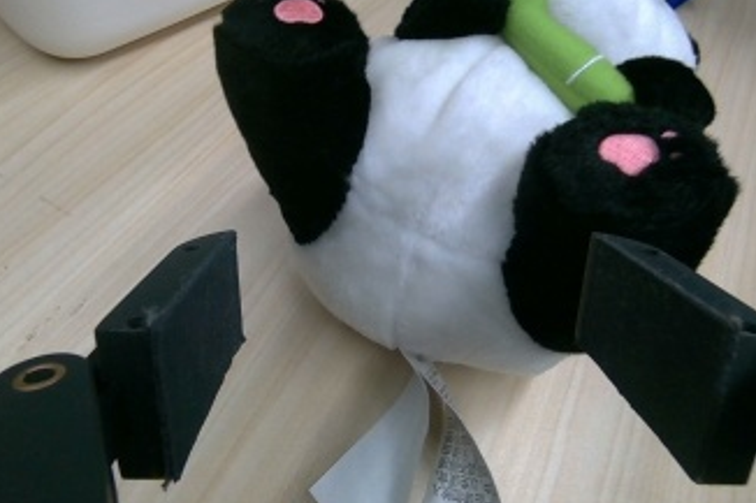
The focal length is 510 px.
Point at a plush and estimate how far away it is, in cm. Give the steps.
Location: (451, 168)
Edges: (280, 213), (702, 85)
Span in pixels = sqrt((702 - 280)^2 + (213 - 85)^2) = 441 px
Physical span: about 14.4 cm
Distance from the camera = focal length * physical span / span in pixels = 510 * 14.4 / 441 = 16.7 cm
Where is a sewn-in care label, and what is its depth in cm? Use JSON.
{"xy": [367, 478], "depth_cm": 18.9}
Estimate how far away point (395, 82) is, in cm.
16.4
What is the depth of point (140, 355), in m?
0.067
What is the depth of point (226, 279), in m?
0.094
